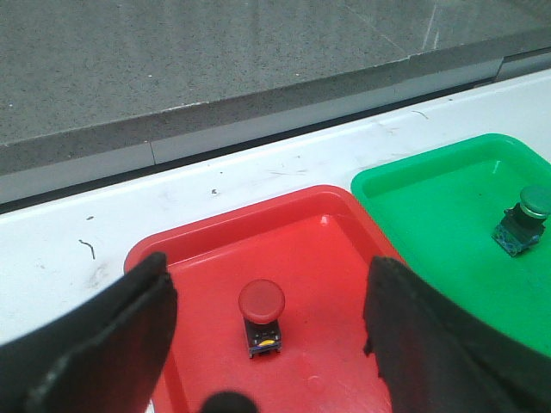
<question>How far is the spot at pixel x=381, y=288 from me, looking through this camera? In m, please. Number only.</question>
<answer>0.102</answer>
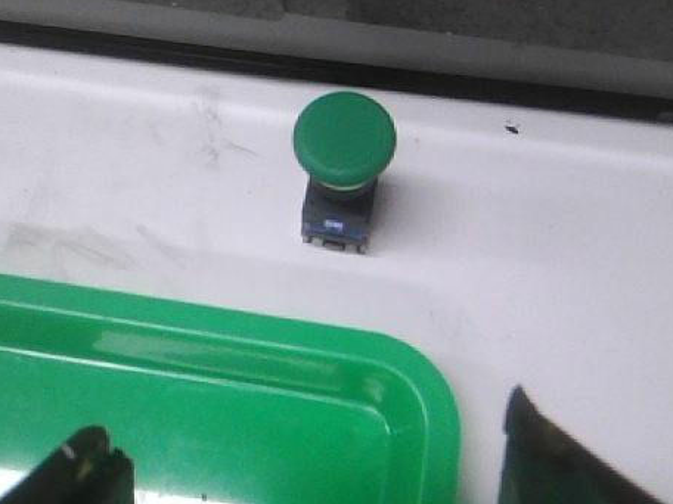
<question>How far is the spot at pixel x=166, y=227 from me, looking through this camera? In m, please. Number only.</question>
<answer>0.326</answer>
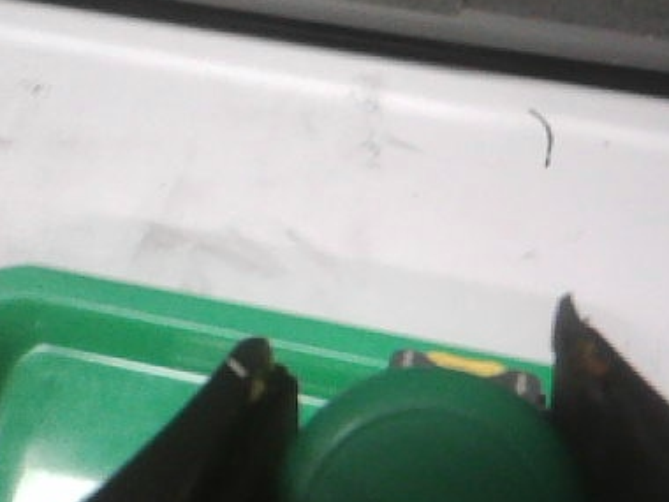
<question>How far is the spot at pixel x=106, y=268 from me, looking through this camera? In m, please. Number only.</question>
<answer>0.353</answer>
